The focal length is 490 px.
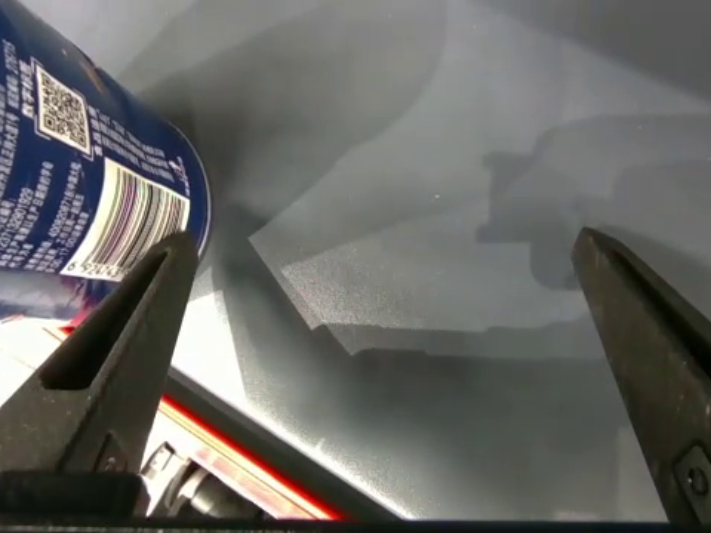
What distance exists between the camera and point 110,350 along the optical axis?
89 millimetres

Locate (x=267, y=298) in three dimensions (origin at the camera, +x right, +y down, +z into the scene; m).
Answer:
(-0.028, 0.010, 0.156)

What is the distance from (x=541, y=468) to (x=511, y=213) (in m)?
0.074

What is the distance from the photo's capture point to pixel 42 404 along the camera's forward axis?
76 mm

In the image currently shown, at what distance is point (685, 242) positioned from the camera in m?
0.133

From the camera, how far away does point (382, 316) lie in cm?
15.1

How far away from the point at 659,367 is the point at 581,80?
81 millimetres

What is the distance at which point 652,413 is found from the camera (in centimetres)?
9.5

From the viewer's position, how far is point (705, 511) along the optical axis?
8.0cm

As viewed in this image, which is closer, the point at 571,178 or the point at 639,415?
the point at 639,415

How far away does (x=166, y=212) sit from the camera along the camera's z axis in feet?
0.441

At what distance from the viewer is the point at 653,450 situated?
0.094 m

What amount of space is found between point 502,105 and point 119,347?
11.7 centimetres

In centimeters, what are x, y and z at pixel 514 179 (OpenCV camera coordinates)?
(4.6, -2.5, 14.1)

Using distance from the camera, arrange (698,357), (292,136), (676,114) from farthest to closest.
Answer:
(292,136)
(676,114)
(698,357)

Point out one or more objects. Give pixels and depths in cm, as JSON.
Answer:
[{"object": "blue can", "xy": [19, 163], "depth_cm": 9.1}]

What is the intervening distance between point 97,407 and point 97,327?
19 mm

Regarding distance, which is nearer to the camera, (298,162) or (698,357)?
(698,357)
